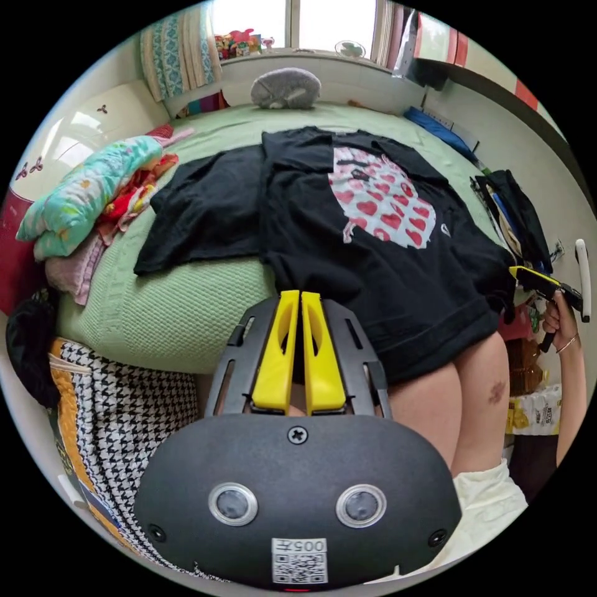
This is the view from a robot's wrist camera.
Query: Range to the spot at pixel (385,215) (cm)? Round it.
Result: Depth: 31 centimeters.
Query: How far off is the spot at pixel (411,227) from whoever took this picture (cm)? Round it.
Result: About 30 centimeters from the camera.
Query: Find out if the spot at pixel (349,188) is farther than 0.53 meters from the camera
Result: no
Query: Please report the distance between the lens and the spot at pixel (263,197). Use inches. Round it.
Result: Around 11 inches.
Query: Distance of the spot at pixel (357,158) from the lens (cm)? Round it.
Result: It's about 39 centimeters away.
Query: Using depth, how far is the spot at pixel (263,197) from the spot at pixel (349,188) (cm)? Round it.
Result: About 19 centimeters, straight-line.
